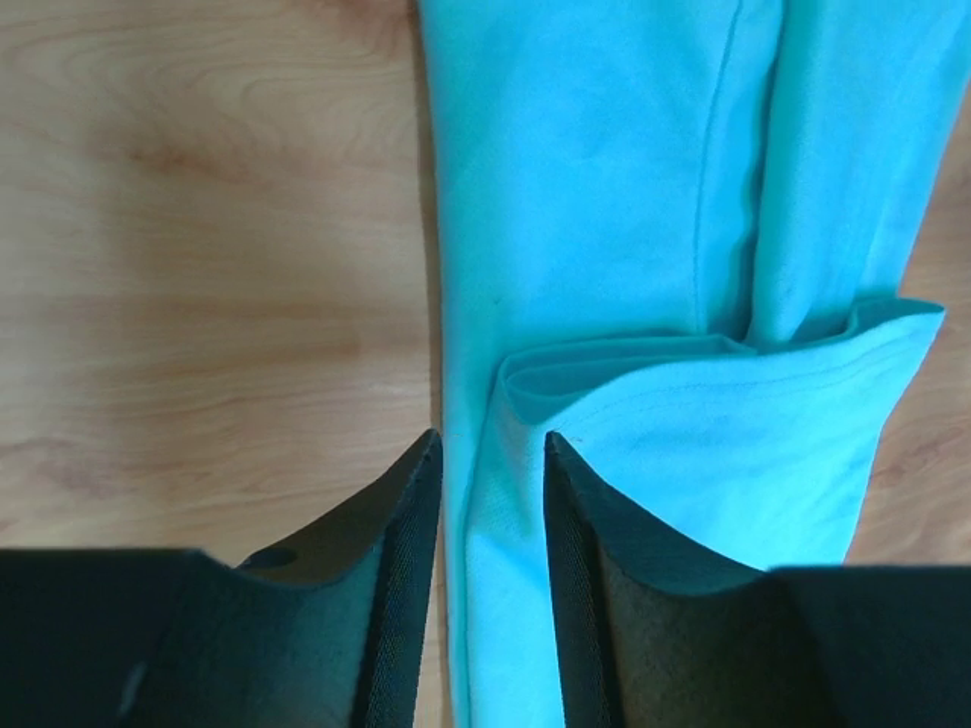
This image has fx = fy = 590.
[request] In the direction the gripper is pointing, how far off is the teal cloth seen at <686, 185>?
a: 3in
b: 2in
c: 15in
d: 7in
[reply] a
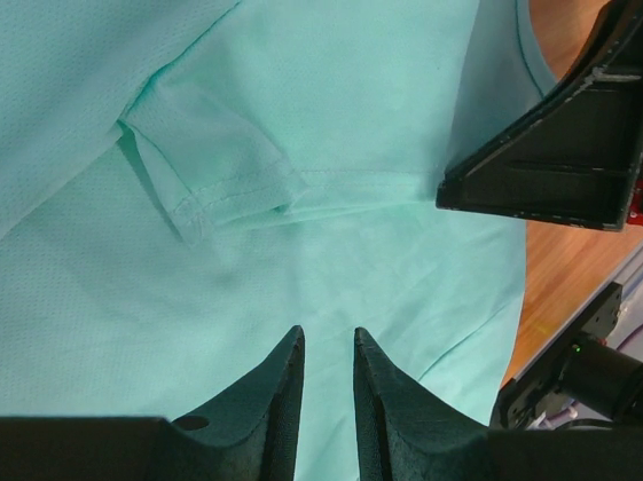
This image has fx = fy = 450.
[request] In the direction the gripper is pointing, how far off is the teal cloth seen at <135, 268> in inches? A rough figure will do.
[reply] 1in
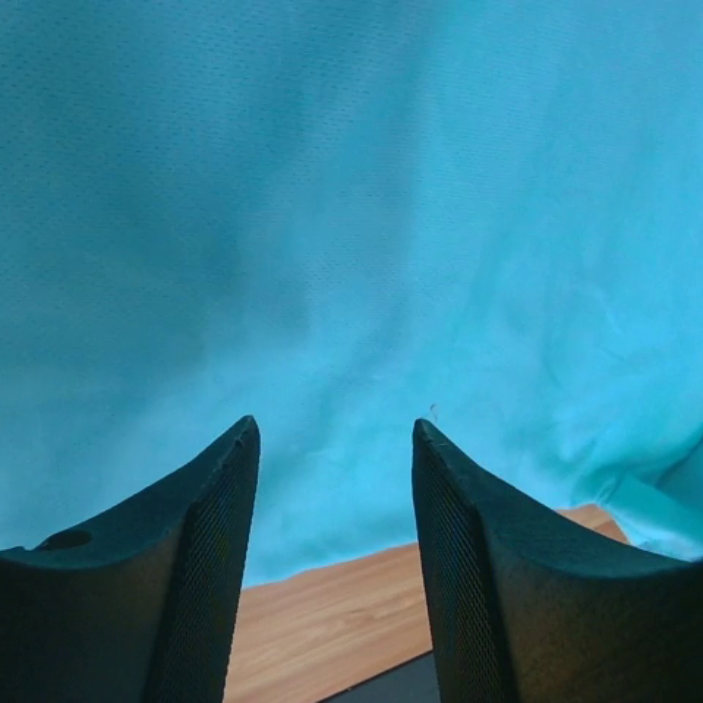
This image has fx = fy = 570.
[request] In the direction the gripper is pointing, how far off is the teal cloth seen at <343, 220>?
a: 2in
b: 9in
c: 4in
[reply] a
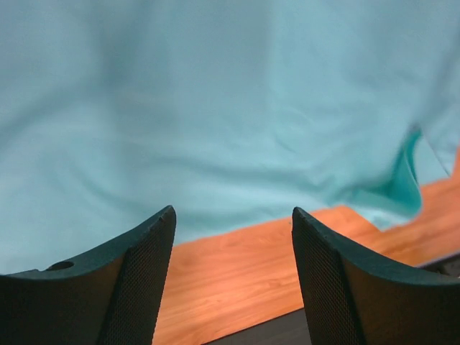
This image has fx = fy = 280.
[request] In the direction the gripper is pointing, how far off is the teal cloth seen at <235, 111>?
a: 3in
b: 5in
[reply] b
